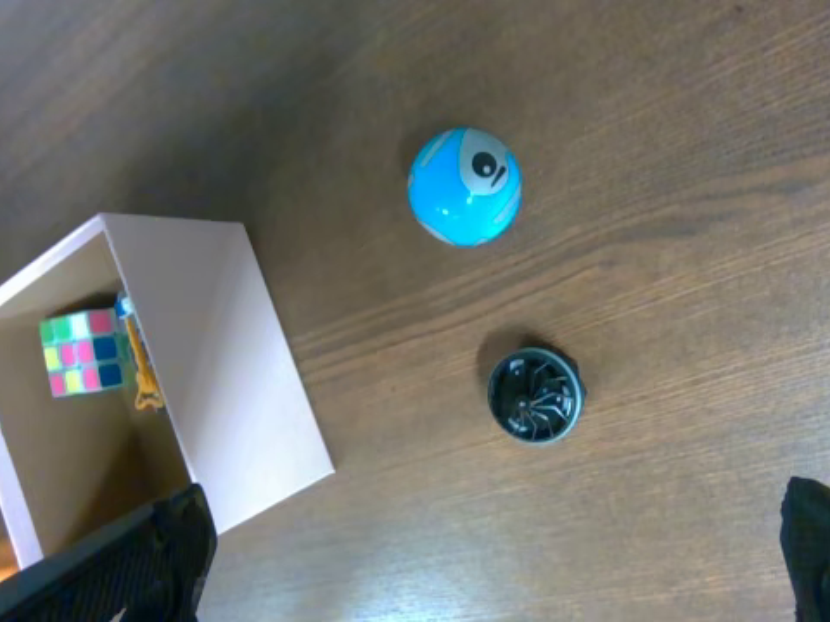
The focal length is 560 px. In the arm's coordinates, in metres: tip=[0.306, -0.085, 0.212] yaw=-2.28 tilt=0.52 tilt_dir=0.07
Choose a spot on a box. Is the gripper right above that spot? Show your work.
Box: at (85, 456)
Where the gripper would land: (638, 349)
Offset right in the picture: about -0.398 m
Offset up in the picture: about -0.100 m
Picture right, in the arm's axes = (cos(yaw), sin(yaw)) = (cos(-2.28), sin(-2.28)) = (-0.651, -0.759)
Picture up, in the arm's axes = (-sin(yaw), cos(yaw)) = (0.759, -0.651)
Move = offset right * picture right + offset up * picture up = -0.398 * (-0.651, -0.759) + (-0.100) * (0.759, -0.651) = (0.183, 0.367) m
Goal = tip + move = (0.306, -0.085) + (0.183, 0.367) = (0.489, 0.282) m
Distance to move = sqrt(0.183^2 + 0.367^2) = 0.410 m
Lined up (within 0.02 m)? 0.410 >= 0.02, so no
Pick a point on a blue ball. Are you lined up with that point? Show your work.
Blue ball: at (466, 175)
Where the gripper would land: (638, 349)
Offset right in the picture: about -0.076 m
Offset up in the picture: about 0.087 m
Picture right, in the arm's axes = (cos(yaw), sin(yaw)) = (cos(-2.28), sin(-2.28)) = (-0.651, -0.759)
Picture up, in the arm's axes = (-sin(yaw), cos(yaw)) = (0.759, -0.651)
Move = offset right * picture right + offset up * picture up = -0.076 * (-0.651, -0.759) + 0.087 * (0.759, -0.651) = (0.116, 0.001) m
Goal = tip + move = (0.306, -0.085) + (0.116, 0.001) = (0.422, -0.084) m
Distance to move = sqrt(0.116^2 + 0.001^2) = 0.116 m
Lined up (within 0.02 m)? 0.116 >= 0.02, so no
